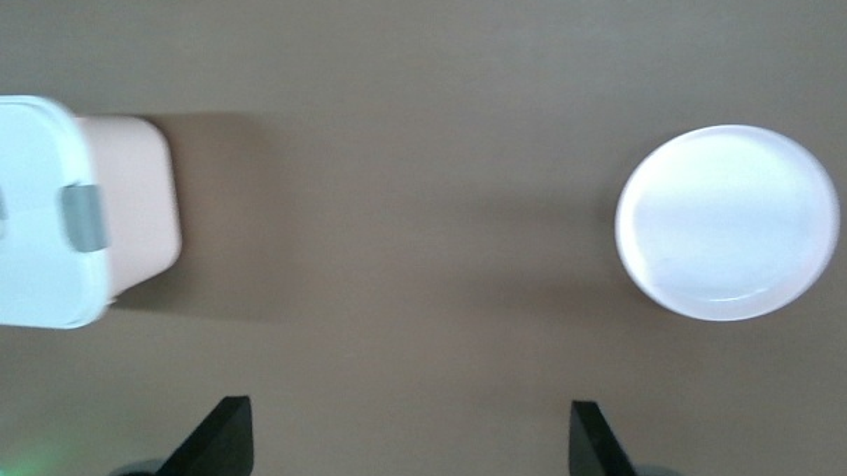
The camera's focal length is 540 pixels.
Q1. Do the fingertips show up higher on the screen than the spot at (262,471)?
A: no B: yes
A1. B

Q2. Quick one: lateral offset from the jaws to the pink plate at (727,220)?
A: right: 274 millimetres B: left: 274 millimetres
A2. A

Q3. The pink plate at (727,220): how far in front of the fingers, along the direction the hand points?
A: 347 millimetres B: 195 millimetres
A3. A

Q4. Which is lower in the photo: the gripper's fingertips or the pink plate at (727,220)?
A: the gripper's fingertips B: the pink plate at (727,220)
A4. A

